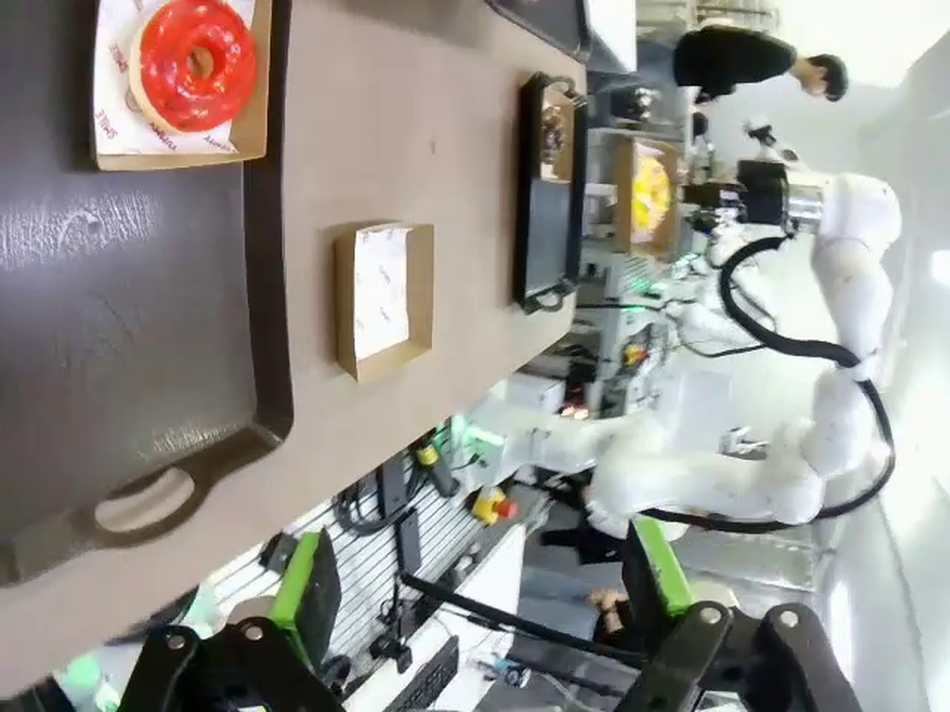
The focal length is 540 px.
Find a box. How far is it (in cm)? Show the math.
Location: (371, 273)
Edges: (384, 224), (384, 376)
Span in the image = 376 − 224 = 152 px
Actual span ≈ 15.4 cm
Distance from the camera = focal length × actual span ÷ span in the image = 540 × 15.4 ÷ 152 = 54.7 cm
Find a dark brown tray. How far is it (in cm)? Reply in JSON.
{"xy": [146, 362], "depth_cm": 31.6}
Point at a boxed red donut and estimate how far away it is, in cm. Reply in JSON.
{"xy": [183, 66], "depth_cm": 25.0}
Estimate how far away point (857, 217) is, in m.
0.55
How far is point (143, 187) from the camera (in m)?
0.29
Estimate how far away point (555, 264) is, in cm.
99.3
